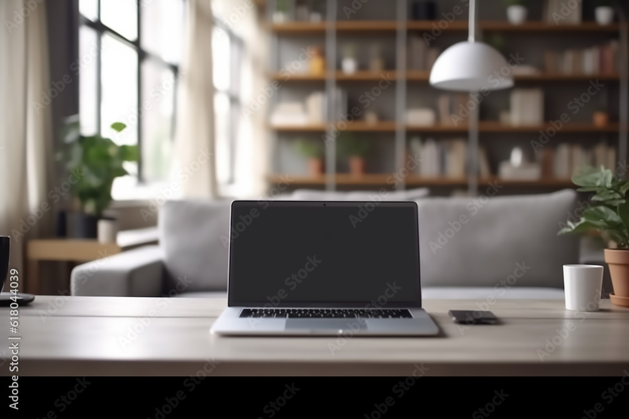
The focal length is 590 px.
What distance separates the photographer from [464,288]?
229 centimetres

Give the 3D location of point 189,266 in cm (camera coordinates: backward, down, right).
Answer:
(-240, 23, -50)

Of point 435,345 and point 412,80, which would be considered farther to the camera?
point 412,80

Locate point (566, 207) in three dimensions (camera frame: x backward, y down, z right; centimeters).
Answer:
(-241, -1, 102)

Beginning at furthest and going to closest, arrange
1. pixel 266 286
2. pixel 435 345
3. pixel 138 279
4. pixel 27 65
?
pixel 27 65 → pixel 138 279 → pixel 266 286 → pixel 435 345

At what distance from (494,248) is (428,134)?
9.16ft

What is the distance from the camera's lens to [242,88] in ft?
18.4

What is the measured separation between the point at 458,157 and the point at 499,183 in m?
0.40

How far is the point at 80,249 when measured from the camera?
2.76 m

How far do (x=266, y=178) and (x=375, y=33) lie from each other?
1561 mm

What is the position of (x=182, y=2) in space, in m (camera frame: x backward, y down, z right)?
(-4.50, -1.57, -1.00)

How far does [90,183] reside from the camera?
286 cm

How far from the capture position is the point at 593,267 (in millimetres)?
1187

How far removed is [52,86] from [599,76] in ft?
13.3

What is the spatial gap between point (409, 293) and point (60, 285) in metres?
2.34

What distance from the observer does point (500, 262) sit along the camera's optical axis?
235cm

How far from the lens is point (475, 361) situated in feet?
2.59

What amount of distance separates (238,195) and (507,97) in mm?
2518

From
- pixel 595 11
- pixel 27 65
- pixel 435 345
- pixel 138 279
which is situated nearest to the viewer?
pixel 435 345

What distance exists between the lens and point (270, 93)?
5.21 metres

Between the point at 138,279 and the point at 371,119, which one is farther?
the point at 371,119

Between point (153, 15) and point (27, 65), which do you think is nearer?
point (27, 65)

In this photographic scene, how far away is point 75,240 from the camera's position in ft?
9.26
